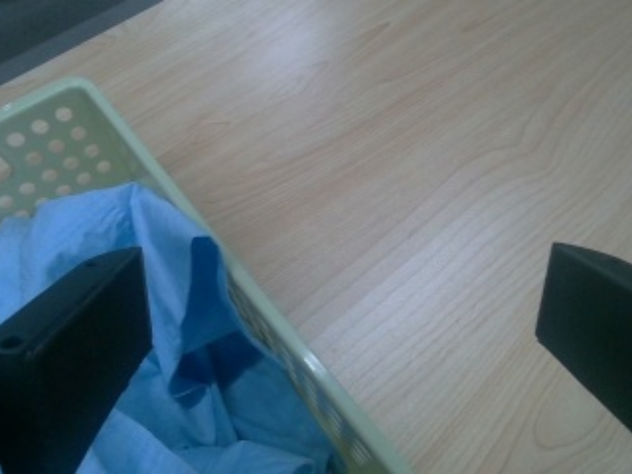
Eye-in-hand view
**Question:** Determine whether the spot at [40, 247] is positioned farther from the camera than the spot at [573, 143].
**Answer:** No.

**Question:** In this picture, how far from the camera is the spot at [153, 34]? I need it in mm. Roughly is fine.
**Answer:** 392

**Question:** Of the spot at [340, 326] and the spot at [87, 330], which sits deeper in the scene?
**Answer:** spot at [340, 326]

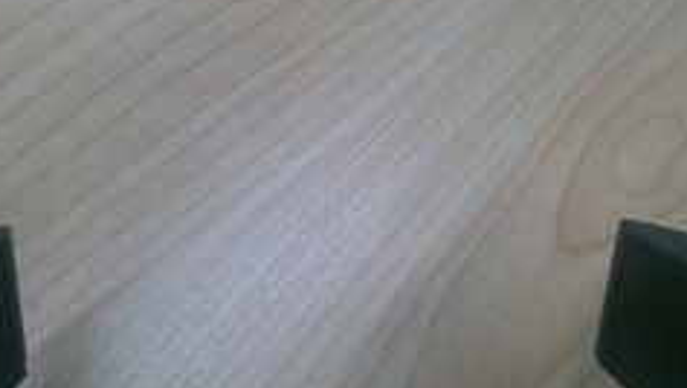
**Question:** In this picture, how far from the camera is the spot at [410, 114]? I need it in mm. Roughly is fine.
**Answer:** 140

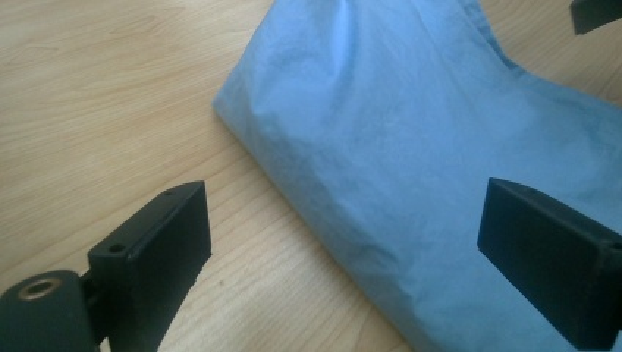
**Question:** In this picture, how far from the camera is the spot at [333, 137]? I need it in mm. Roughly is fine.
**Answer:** 149

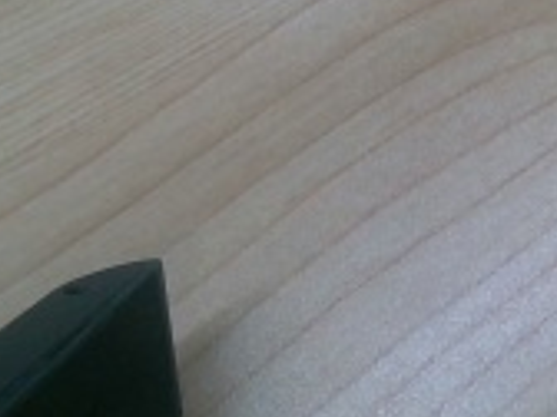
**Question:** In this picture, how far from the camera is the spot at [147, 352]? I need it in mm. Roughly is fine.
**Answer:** 82

